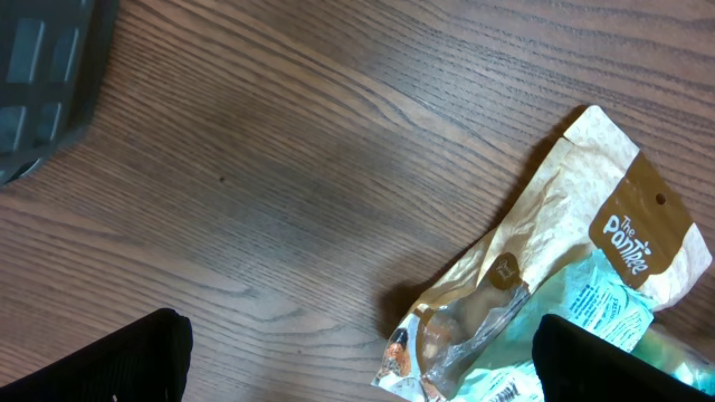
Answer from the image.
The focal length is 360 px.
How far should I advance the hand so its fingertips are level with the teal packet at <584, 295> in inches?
3.4 inches.
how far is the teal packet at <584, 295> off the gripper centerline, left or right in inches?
4.9 inches to the right.
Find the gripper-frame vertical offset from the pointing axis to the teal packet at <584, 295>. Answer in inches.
2.4 inches down.
